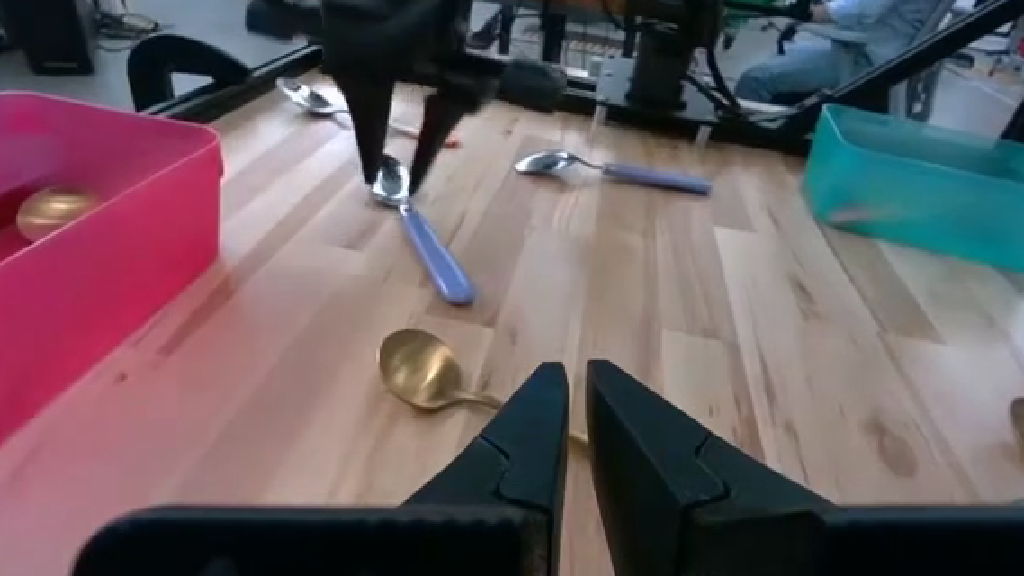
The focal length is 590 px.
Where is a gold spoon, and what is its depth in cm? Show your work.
Position in the image: (422, 375)
Endpoints: (410, 405), (456, 359)
Size in pixels = sqrt((456 - 410)**2 + (405 - 359)**2) = 65 px
True size ~ 2.8 cm
Distance from the camera = focal length * true size / size in pixels = 590 * 2.8 / 65 = 25.4 cm
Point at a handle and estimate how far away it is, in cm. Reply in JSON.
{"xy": [449, 279], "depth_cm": 31.8}
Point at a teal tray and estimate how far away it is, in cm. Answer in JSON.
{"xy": [958, 193], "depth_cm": 41.8}
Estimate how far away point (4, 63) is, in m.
2.735
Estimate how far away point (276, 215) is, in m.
0.358
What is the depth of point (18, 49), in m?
2.859
